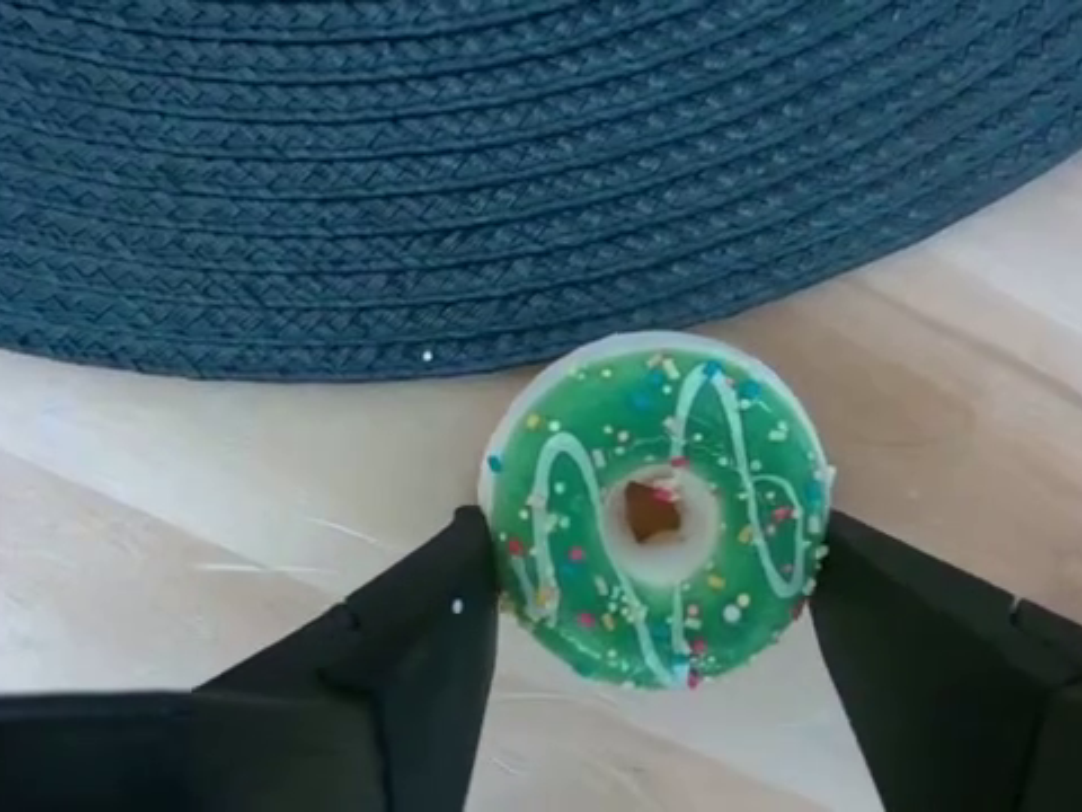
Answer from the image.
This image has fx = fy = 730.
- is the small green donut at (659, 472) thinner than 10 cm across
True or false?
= true
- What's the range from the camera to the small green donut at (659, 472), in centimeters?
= 9.4
